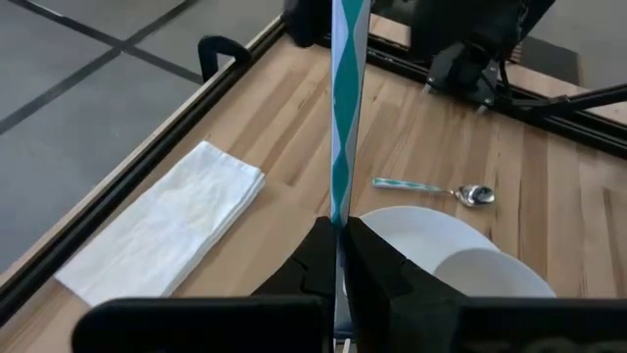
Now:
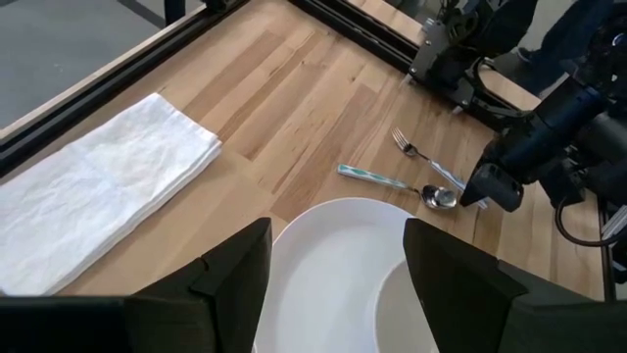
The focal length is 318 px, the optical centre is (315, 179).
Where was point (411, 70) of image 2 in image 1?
[429, 79]
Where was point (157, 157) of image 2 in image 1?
[212, 195]
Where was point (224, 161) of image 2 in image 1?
[269, 190]
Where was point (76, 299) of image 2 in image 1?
on the gripper
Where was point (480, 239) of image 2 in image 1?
[526, 231]
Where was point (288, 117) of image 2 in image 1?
[320, 142]
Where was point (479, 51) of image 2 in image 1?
[490, 49]
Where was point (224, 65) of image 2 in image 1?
[257, 106]
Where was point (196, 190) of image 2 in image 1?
[249, 219]
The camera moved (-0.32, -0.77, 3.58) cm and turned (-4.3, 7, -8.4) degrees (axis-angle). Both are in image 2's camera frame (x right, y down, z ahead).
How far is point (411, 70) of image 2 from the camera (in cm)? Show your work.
Match in image 1: (429, 79)
Lens distortion: small
Without the rotation = (429, 79) rotated by (4.3, -7, 8.4) degrees = (404, 71)
Shift in x = 404 - 411 = -7 px, too small to triangulate
Depth ≈ 57.3 cm
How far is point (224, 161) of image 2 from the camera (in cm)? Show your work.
Match in image 1: (269, 190)
Lens distortion: small
Without the rotation = (269, 190) rotated by (4.3, -7, 8.4) degrees = (229, 156)
Shift in x = 229 - 224 = 5 px, too small to triangulate
Depth ≈ 39.7 cm
